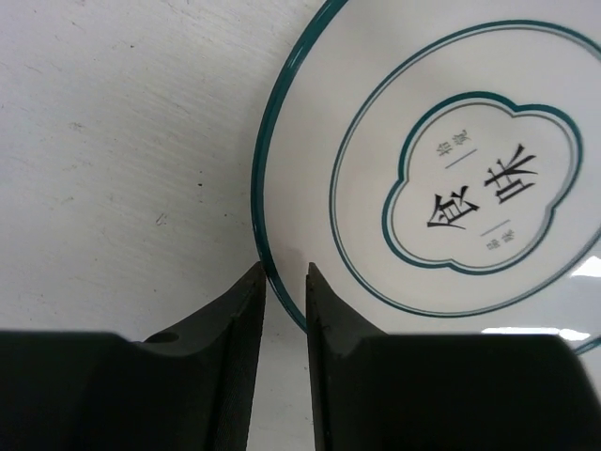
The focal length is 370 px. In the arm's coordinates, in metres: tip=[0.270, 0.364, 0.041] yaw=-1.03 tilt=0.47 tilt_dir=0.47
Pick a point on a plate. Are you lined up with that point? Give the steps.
Plate: at (426, 166)
Spot straight below the gripper: (285, 245)
Error right in the image: about 0.061 m
Error up in the image: about 0.037 m
Image right, in the arm's axes = (cos(yaw), sin(yaw)) = (cos(-1.03), sin(-1.03)) = (0.515, -0.857)
Image up, in the arm's axes = (-sin(yaw), cos(yaw)) = (0.857, 0.515)
Move = error right * image right + error up * image up = 0.061 * (0.515, -0.857) + 0.037 * (0.857, 0.515) = (0.063, -0.033) m
New position = tip + move = (0.270, 0.364) + (0.063, -0.033) = (0.333, 0.331) m
Length of the move = sqrt(0.063^2 + (-0.033)^2) = 0.071 m
Lined up (within 0.02 m)? 0.071 >= 0.02, so no
